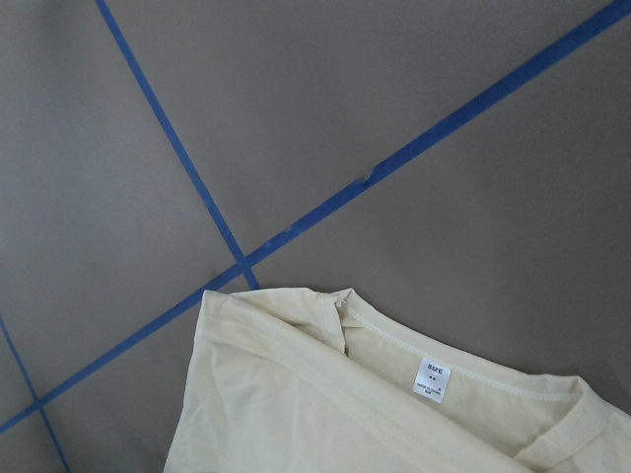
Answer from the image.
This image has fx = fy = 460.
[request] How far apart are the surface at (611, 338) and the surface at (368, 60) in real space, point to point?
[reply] Roughly 220 mm in a straight line.
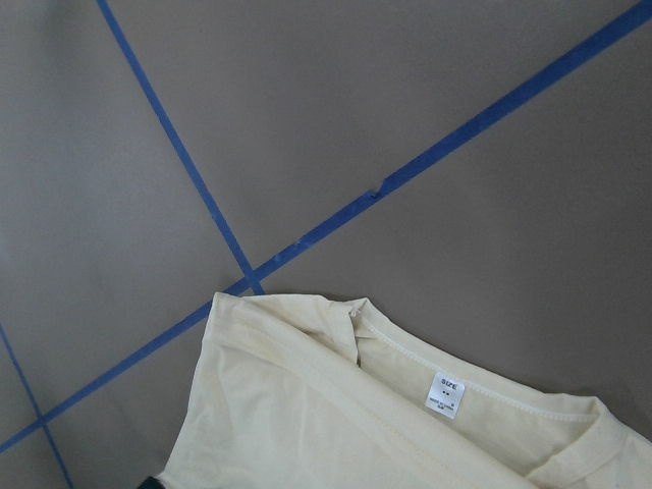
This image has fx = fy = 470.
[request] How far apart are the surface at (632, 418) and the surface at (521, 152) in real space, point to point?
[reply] Roughly 160 mm in a straight line.
